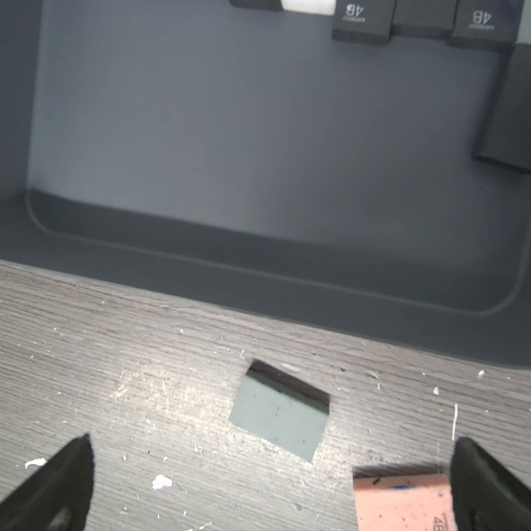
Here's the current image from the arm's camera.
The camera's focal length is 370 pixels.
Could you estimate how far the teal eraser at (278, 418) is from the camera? 17.8 cm
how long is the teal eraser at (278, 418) 4.5 cm
